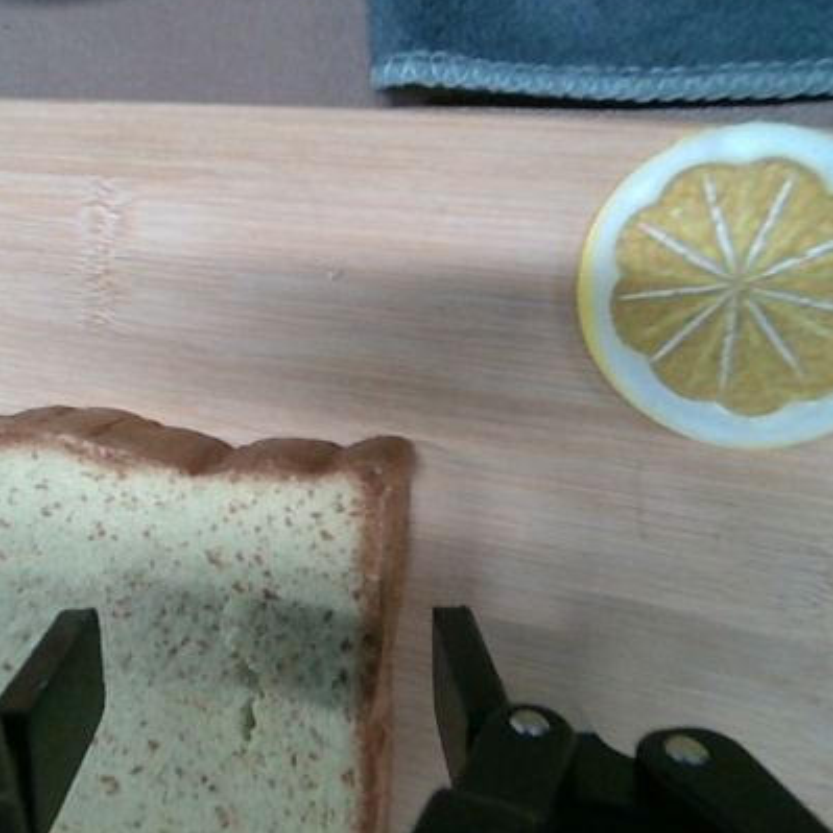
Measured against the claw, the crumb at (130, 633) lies left.
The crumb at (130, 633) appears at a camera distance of 18.4 centimeters.
